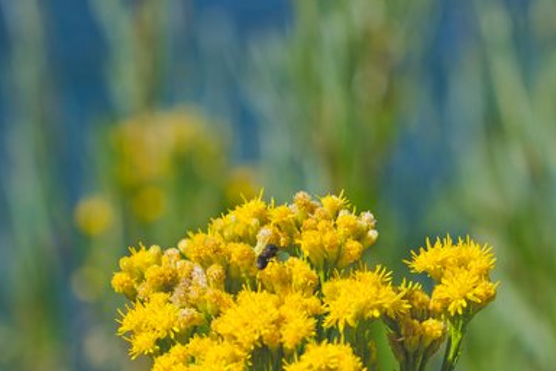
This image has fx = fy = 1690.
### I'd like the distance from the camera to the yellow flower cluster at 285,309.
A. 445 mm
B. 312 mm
B

